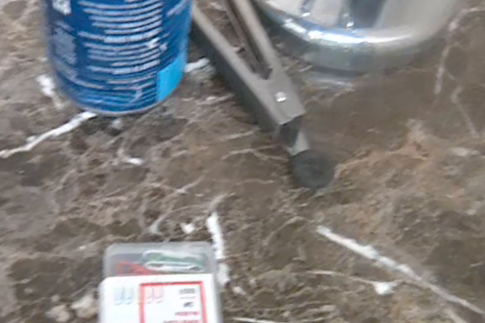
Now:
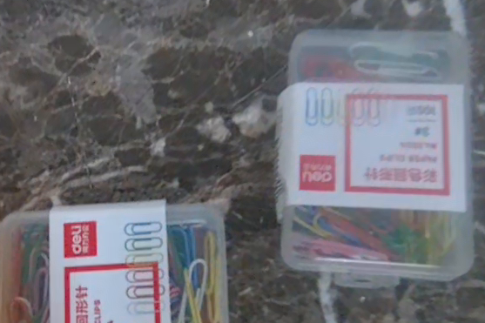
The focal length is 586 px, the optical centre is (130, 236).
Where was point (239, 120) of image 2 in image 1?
[76, 306]
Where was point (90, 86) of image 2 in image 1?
out of view
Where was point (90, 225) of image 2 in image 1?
out of view
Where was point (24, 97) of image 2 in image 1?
out of view
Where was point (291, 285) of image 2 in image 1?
out of view
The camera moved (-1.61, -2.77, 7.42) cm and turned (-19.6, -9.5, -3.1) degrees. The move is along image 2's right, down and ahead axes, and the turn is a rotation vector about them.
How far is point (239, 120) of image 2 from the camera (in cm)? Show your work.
In image 1: (76, 306)
Lens distortion: small, but non-square pixels can throw off triangulation
Depth by eye ≈ 20.2 cm
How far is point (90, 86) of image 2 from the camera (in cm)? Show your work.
In image 1: out of view, so can't triangulate
Depth by eye ≈ 21.1 cm
